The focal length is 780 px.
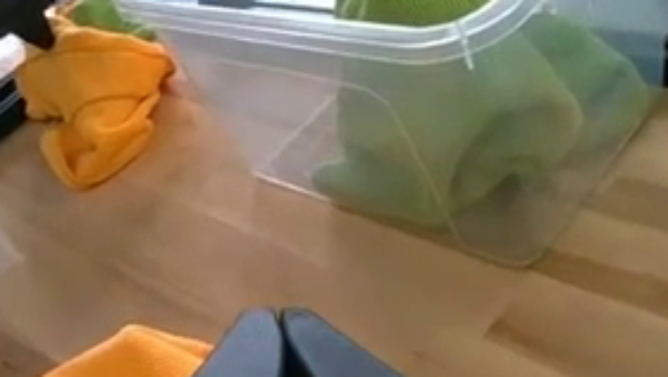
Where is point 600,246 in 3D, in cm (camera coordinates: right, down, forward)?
(12.3, 2.8, 38.6)

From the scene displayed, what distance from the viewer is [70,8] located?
2.147 feet

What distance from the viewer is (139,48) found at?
0.613 meters

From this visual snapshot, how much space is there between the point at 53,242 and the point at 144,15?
21.5 centimetres

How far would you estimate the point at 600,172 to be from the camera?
41.6cm

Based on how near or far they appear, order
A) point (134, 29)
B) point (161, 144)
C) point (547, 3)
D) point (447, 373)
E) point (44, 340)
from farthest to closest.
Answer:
point (134, 29) > point (161, 144) > point (44, 340) > point (447, 373) > point (547, 3)

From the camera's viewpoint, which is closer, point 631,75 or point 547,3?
point 547,3

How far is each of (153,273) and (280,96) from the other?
15.1 cm

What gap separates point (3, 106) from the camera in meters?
0.713

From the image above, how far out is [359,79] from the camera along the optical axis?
0.348 metres

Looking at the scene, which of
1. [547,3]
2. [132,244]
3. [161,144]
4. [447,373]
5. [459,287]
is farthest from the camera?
[161,144]

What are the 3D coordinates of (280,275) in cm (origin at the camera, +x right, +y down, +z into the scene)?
(-3.2, 5.0, 44.3)

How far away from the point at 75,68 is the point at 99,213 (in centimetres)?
12.6

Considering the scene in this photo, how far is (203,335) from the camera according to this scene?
42.6cm

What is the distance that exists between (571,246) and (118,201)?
31.7 centimetres

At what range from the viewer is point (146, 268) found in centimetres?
48.7

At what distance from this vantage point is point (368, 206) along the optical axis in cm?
45.0

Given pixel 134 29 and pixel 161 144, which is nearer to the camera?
pixel 161 144

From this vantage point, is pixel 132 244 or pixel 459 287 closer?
pixel 459 287

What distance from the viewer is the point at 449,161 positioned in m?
0.371

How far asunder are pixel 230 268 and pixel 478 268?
0.146 m

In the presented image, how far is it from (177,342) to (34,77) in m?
0.322

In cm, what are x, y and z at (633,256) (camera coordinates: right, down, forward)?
(13.4, 3.1, 37.7)
